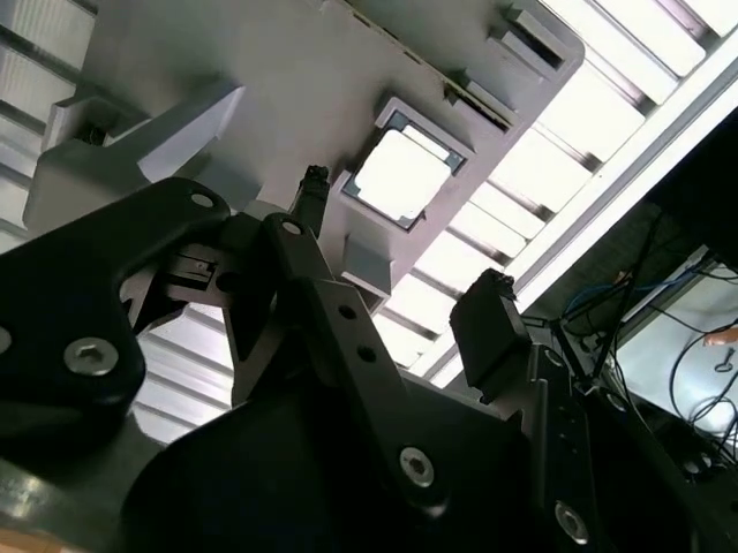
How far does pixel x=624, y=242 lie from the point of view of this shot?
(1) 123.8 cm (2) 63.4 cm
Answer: 1
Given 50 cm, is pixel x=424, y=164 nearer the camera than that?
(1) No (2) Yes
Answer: 2
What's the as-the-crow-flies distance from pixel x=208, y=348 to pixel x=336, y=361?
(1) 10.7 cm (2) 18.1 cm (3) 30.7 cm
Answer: 3
